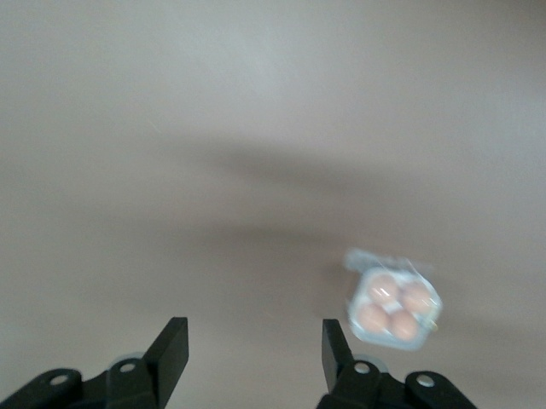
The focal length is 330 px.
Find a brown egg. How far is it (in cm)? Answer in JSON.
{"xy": [372, 317], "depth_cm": 46.1}
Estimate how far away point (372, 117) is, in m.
0.415
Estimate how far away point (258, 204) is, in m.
0.448
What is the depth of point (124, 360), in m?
0.115
